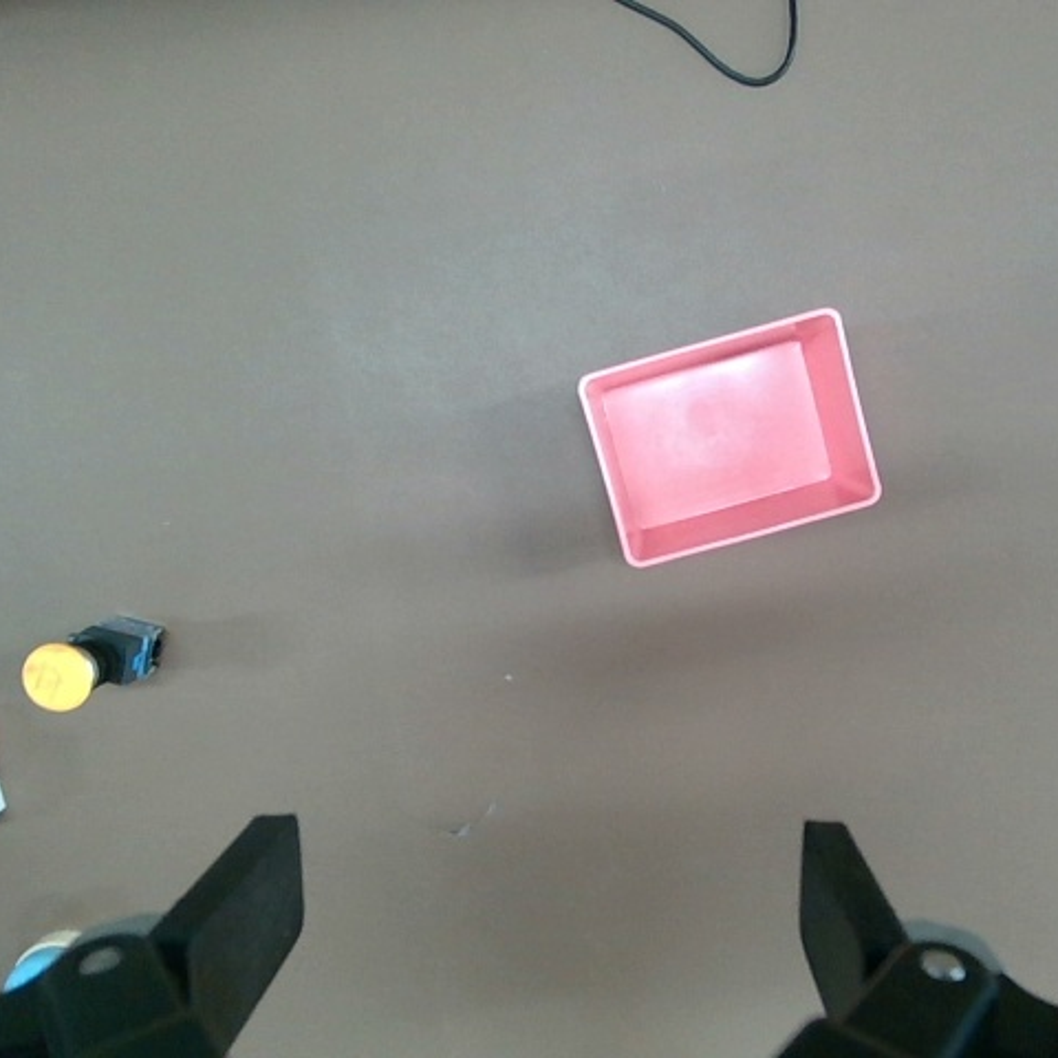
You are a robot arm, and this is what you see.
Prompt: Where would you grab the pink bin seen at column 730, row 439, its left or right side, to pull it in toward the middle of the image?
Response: left

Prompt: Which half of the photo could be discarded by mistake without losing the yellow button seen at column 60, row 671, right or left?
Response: right

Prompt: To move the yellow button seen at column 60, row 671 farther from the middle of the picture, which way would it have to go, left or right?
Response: left

